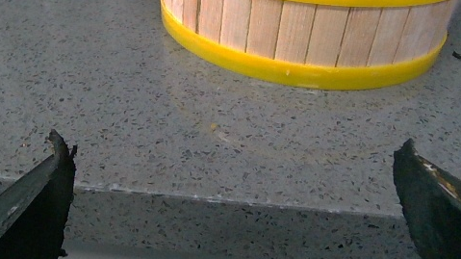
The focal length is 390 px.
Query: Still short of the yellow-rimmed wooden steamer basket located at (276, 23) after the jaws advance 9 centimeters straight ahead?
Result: Yes.
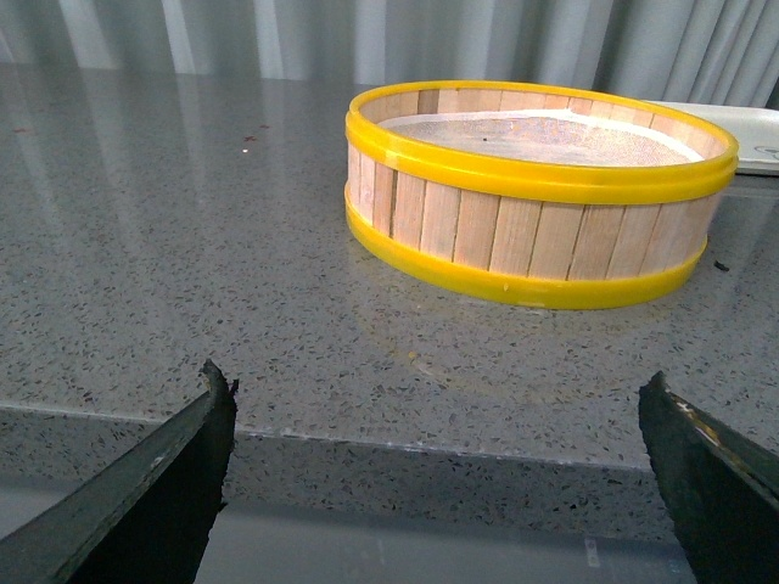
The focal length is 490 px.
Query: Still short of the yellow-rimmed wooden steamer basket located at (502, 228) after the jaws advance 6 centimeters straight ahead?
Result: Yes.
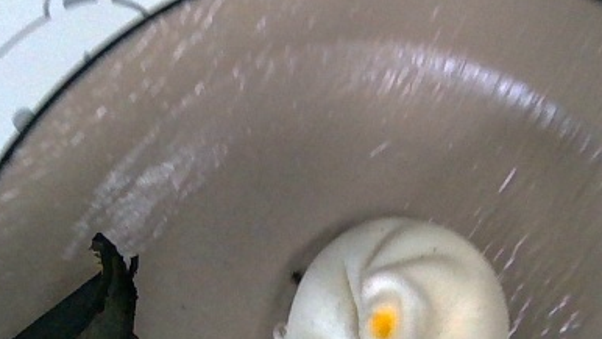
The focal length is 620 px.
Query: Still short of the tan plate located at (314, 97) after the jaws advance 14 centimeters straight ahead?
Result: No.
